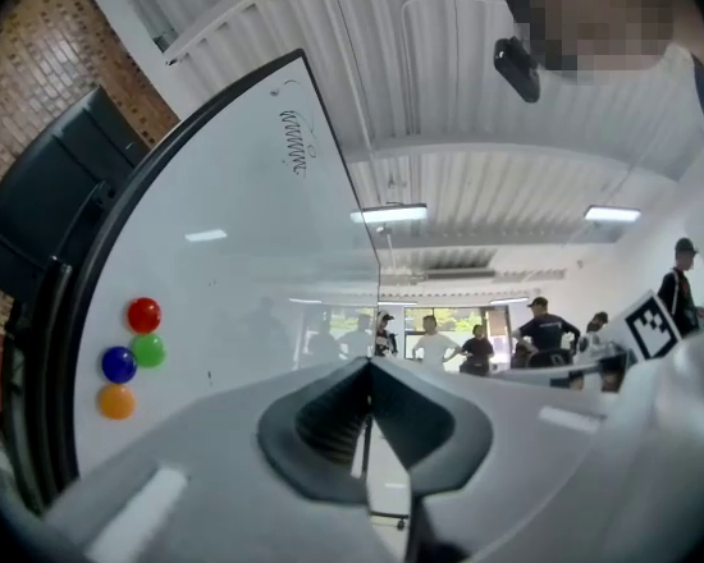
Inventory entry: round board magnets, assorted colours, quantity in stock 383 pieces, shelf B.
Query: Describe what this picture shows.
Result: A wide-angle view past dark gripper jaws shows a whiteboard with coloured round magnets and a scribble on it, with several people standing in a bright room behind.
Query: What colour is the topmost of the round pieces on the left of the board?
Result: The topmost round piece is red.
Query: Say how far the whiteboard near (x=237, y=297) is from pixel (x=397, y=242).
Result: 2.63 meters
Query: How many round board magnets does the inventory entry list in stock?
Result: 383 pieces
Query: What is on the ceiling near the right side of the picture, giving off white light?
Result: A rectangular ceiling light
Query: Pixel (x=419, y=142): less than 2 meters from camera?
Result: Yes
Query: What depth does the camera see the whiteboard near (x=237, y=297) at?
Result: 0.21 meters
